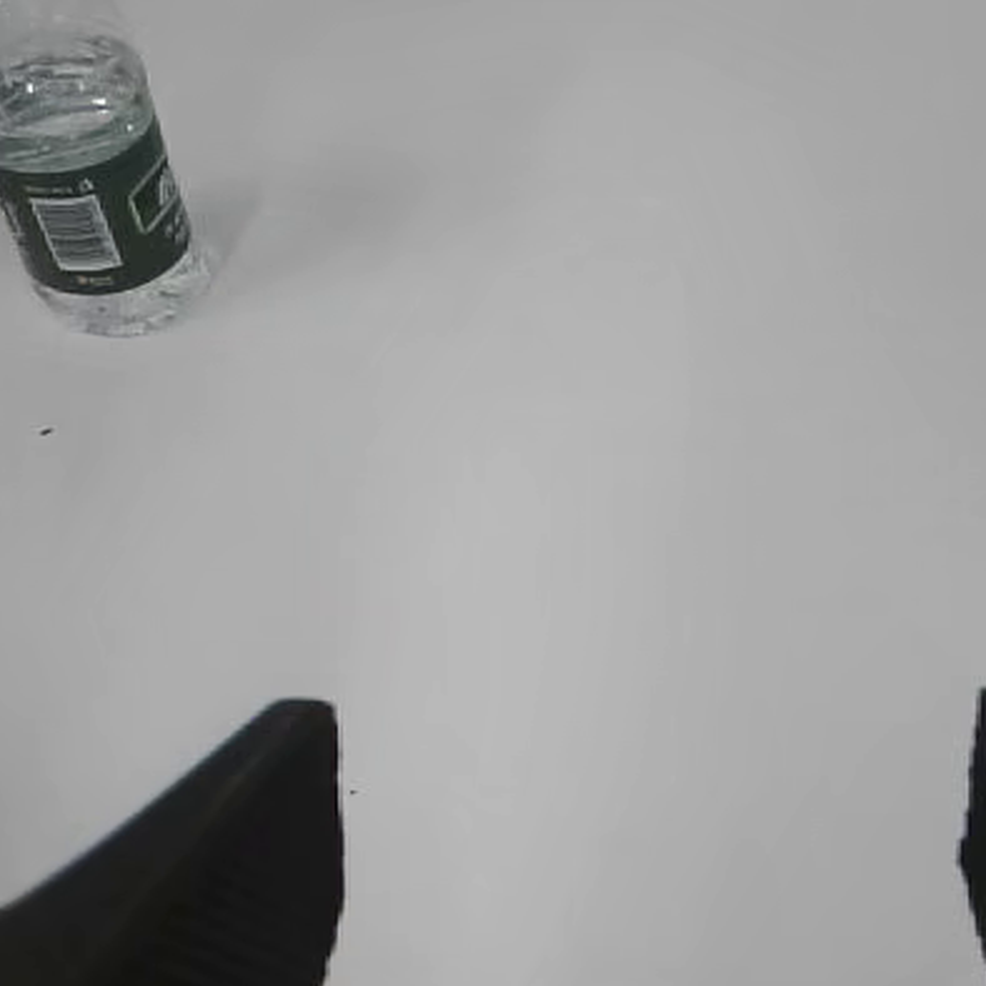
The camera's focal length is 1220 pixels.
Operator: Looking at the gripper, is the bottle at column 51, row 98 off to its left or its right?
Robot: left
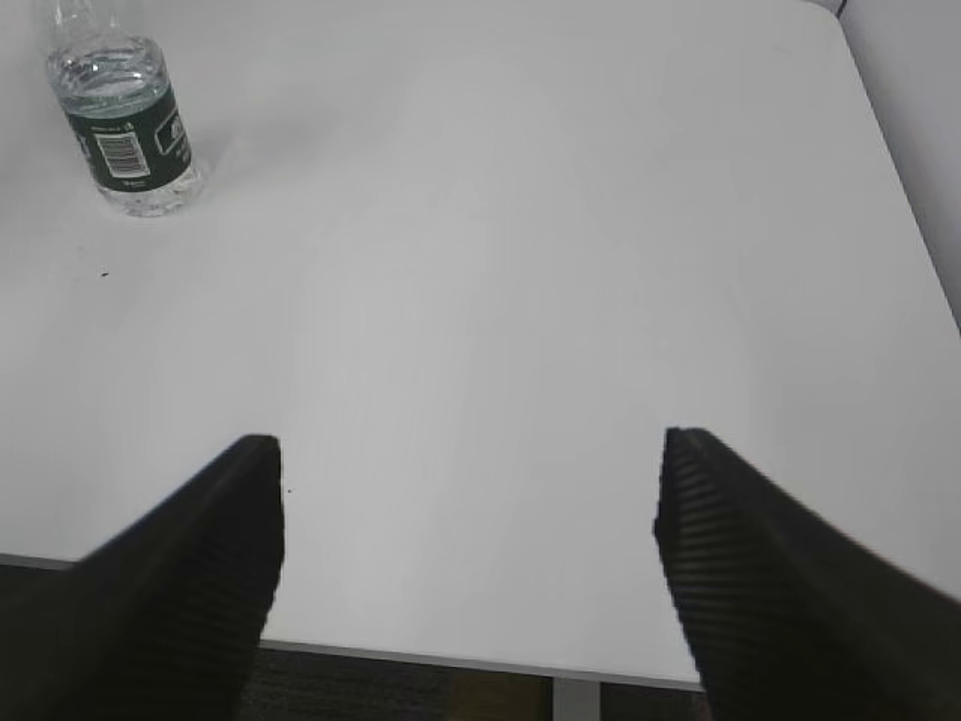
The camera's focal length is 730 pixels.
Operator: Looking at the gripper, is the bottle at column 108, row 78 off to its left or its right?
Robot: left
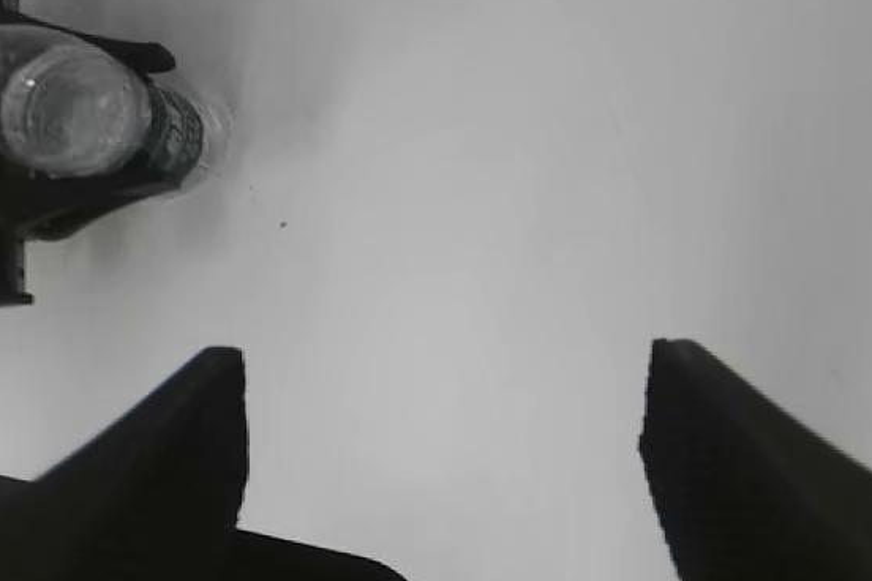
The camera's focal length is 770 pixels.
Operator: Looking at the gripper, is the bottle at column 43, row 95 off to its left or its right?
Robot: left
